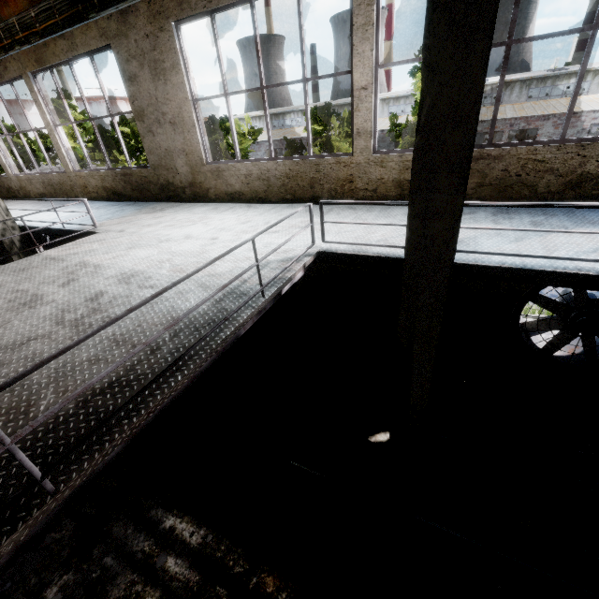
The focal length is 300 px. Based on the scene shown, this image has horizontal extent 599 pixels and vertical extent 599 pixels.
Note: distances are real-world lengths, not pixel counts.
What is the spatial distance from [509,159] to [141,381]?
587 centimetres

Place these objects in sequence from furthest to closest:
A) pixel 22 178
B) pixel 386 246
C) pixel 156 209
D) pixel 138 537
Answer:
1. pixel 22 178
2. pixel 156 209
3. pixel 138 537
4. pixel 386 246

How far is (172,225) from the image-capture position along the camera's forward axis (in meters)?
6.24

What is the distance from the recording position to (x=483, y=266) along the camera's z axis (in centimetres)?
335

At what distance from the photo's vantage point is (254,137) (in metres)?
24.5

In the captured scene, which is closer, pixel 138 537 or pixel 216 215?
pixel 138 537

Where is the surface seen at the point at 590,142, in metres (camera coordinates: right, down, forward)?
(4.13, -2.23, 4.25)

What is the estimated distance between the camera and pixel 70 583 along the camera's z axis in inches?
178

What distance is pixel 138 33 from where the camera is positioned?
643cm

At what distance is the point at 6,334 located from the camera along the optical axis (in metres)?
3.04

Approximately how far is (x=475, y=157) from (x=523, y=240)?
1915 millimetres

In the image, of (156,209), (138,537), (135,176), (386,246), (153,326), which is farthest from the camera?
(135,176)

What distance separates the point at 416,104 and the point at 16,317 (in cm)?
2121

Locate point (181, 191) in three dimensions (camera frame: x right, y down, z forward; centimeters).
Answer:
(-320, -292, 809)

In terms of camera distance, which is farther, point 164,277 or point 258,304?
point 164,277

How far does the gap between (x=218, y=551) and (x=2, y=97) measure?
1420cm

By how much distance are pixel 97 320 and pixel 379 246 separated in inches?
130

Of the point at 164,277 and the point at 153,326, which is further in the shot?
the point at 164,277

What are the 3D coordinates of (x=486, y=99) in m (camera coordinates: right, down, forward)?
(39.16, -41.91, 62.81)

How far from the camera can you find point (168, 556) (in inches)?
184

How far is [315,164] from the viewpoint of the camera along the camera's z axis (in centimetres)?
612

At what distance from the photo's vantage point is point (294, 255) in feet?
13.5

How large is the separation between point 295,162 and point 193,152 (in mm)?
2789
